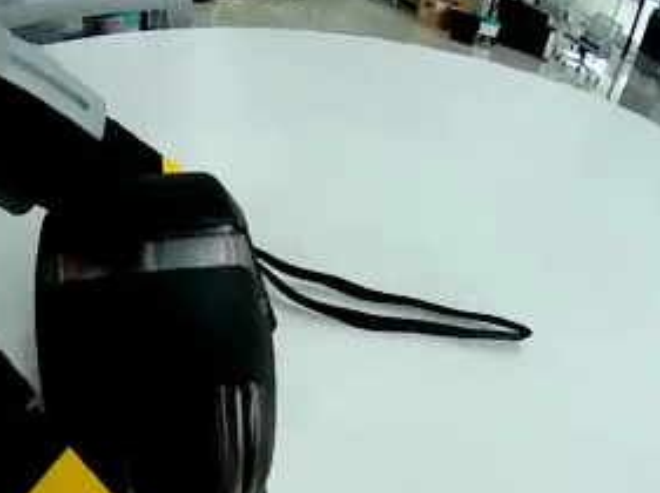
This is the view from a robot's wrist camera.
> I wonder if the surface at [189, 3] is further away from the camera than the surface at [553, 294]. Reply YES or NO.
YES
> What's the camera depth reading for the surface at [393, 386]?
17.5 cm
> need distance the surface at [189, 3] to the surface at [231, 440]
93.7 cm
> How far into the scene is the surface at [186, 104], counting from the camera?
32.2 cm
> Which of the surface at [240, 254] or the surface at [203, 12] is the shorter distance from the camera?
the surface at [240, 254]
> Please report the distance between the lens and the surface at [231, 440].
7.8 cm
